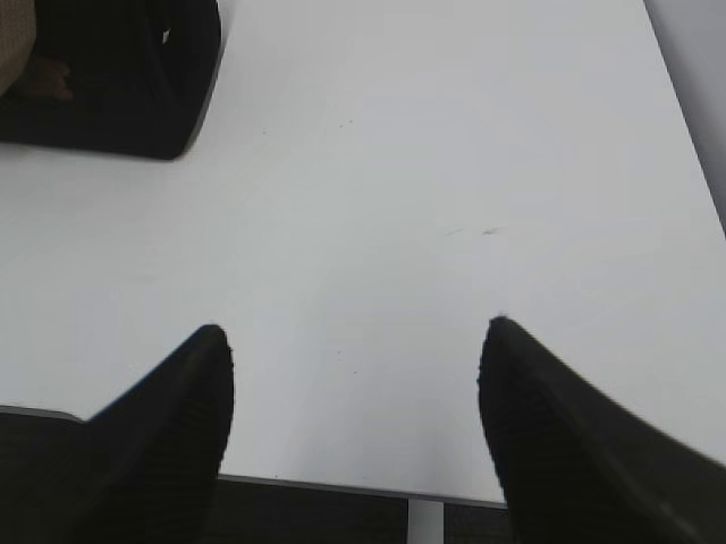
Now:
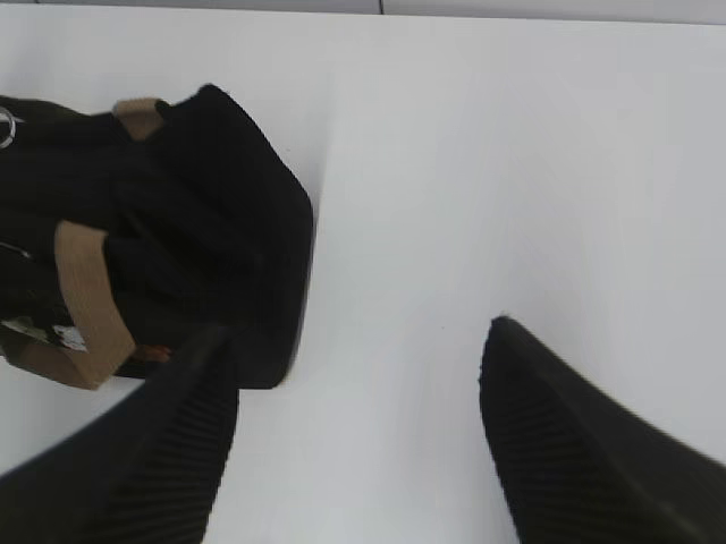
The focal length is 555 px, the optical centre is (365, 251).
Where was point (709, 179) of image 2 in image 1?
[562, 46]
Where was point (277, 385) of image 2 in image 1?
[175, 159]
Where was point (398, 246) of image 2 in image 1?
[303, 70]
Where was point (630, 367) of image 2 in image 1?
[504, 159]
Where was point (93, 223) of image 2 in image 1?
out of view
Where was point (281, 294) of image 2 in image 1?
[189, 69]
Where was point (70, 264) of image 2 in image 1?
out of view
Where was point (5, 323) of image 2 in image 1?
out of view
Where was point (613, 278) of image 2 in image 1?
[489, 101]
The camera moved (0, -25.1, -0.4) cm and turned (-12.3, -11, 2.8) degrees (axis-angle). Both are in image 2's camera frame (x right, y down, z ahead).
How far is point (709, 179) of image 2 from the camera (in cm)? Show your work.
Same point in image 1: (562, 46)
Lens distortion: small
Corrected for the turn = (562, 46) rotated by (12.3, 11, -2.8) degrees = (711, -149)
Shift in y = -149 - 179 = -328 px
Pixels from centre = -149 - 251 = -400 px
Depth = (focal length * move down - pixels from centre * move ahead) / shift = (555 * (-25.1) - (-400) * (-0.4)) / (-328) = (-13930.5 - 160) / (-328) = -14090.5 / (-328) = 43.0 cm
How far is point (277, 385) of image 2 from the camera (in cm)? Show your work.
Same point in image 1: (175, 159)
Lens distortion: small
Corrected for the turn = (175, 159) rotated by (12.3, 11, -2.8) degrees = (274, 45)
Shift in y = 45 - 385 = -340 px
Pixels from centre = 45 - 251 = -206 px
Depth = (focal length * move down - pixels from centre * move ahead) / shift = (555 * (-25.1) - (-206) * (-0.4)) / (-340) = (-13930.5 - 82.4) / (-340) = -14012.9 / (-340) = 41.2 cm
